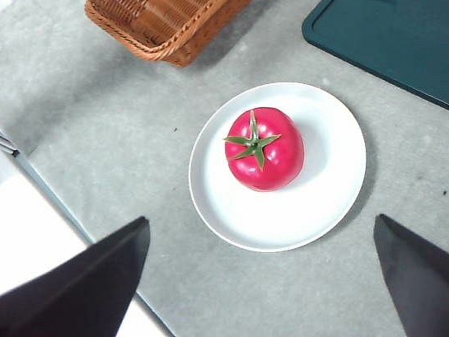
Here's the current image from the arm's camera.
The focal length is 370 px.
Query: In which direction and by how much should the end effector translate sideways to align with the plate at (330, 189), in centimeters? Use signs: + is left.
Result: -6.7
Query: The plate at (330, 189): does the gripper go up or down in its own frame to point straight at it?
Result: down
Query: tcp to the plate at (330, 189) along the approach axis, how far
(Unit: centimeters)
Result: 21.7
